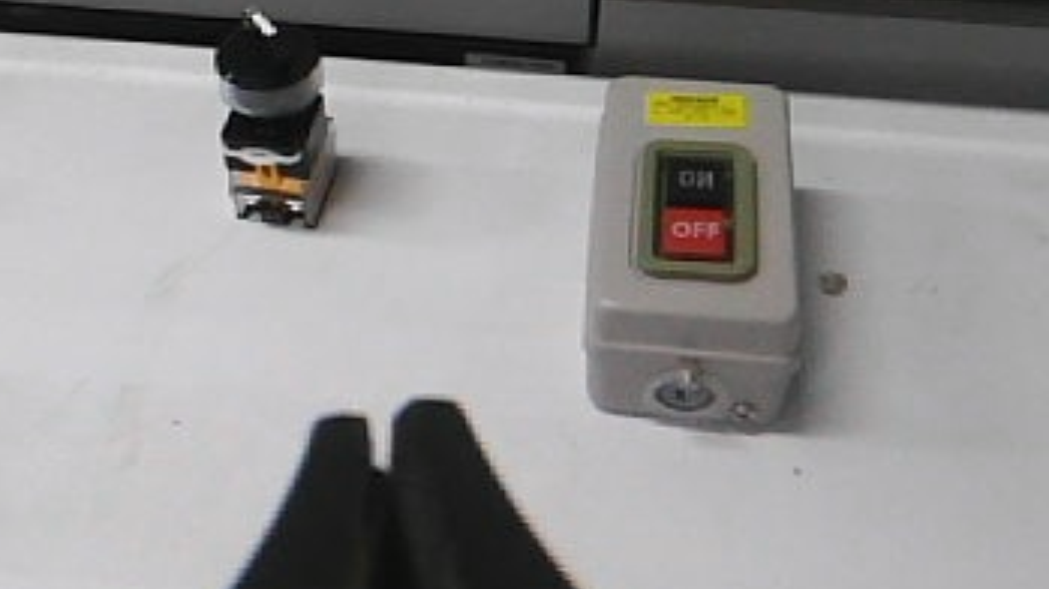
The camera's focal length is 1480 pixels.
In this image, is the grey switch box narrower than 3 cm? Yes or no? -> No.
The grey switch box, length end to end? (in centimetres) Reply in plain English. -> It comes to about 10.7 cm.
Tell me the distance from the camera to the grey switch box. (in centimetres) Reply in plain English. -> Roughly 41.9 cm from the viewpoint.
